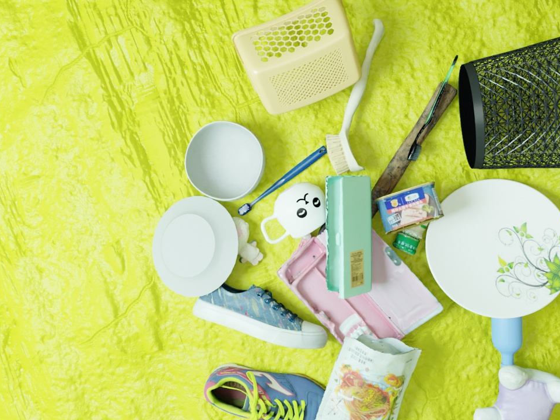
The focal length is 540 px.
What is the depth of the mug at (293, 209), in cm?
88.5
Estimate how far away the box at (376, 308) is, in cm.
89.5
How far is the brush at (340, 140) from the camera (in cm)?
89.7
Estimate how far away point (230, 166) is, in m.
0.88
